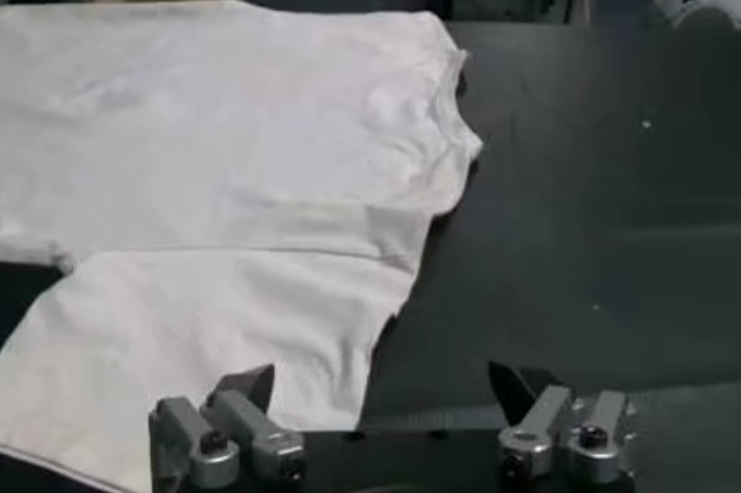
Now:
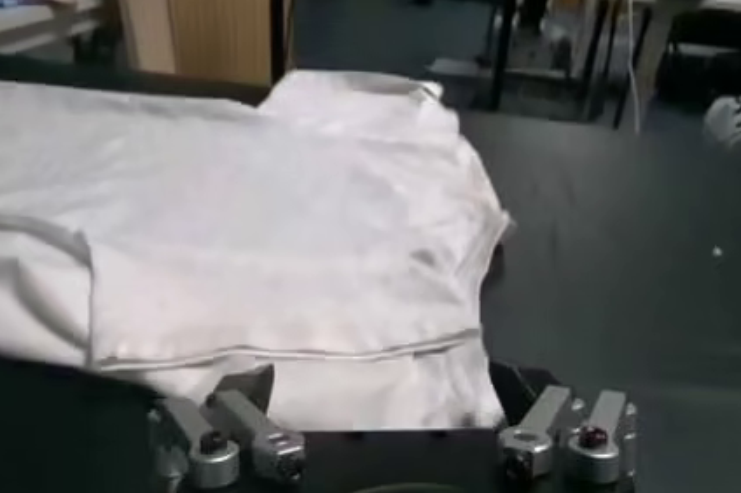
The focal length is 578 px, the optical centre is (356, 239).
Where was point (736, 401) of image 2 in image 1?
[659, 235]
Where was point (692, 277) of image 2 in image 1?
[628, 146]
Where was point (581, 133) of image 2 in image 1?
[536, 32]
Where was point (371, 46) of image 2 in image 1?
out of view
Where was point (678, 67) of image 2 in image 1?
out of view
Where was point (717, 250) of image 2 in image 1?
[648, 123]
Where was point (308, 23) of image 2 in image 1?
out of view
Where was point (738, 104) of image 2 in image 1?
out of view
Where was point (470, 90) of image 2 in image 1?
out of view
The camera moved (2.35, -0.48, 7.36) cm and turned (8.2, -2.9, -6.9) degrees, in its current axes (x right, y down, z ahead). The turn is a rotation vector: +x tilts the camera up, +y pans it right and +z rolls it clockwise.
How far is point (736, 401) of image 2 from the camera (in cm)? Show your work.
In image 1: (659, 235)
Lens distortion: small
Corrected for the turn = (659, 235) rotated by (-8.2, 2.9, 6.9) degrees = (695, 359)
Parallax in y = 359 - 401 = -42 px
Pixels from centre = 359 - 239 = 120 px
Depth = (focal length * move down - pixels from centre * move ahead) / parallax = (578 * (-0.48) - 120 * 7.36) / (-42) = (-277.44 - 883.2) / (-42) = -1160.64 / (-42) = 27.6 cm
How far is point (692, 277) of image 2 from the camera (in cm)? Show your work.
In image 1: (628, 146)
Lens distortion: small
Corrected for the turn = (628, 146) rotated by (-8.2, 2.9, 6.9) degrees = (666, 264)
Parallax in x = 666 - 692 = -26 px
Pixels from centre = 666 - 356 = 310 px
Depth = (focal length * move right - pixels from centre * move ahead) / parallax = (578 * 2.35 - 310 * 7.36) / (-26) = (1358.3 - 2281.6) / (-26) = -923.3 / (-26) = 35.5 cm
